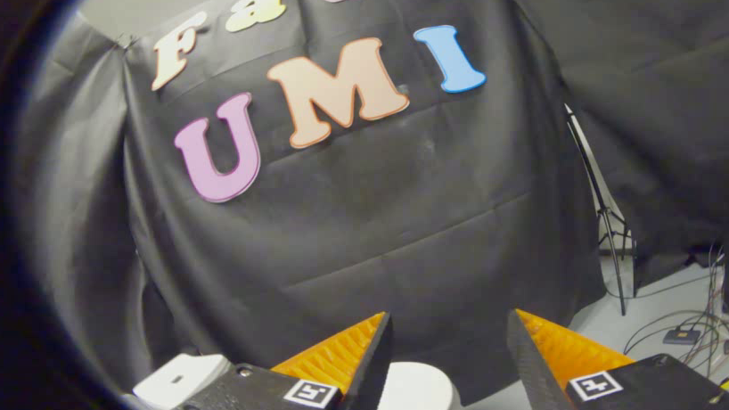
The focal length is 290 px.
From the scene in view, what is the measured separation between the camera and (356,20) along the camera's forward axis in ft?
2.350

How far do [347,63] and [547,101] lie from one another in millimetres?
667

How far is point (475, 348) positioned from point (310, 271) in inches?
21.31

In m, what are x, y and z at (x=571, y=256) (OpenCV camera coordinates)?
(0.679, 0.218, 0.770)

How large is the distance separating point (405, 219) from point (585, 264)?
2.308ft

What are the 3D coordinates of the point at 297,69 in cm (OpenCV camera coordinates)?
(-22.3, -42.6, 72.6)

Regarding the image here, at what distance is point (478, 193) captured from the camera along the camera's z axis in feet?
2.355

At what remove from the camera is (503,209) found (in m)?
0.713

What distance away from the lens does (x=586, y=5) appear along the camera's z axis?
481 mm

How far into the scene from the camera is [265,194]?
73.1cm

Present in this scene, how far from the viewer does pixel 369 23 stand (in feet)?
2.355

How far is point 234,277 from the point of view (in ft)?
2.376

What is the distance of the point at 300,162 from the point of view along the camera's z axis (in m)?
0.729

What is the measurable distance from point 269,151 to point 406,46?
52.0 cm

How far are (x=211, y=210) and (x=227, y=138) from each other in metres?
0.231

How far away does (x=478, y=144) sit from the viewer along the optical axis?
729mm

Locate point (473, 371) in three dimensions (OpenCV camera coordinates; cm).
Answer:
(29.0, 62.0, 72.0)

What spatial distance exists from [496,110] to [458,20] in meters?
0.401
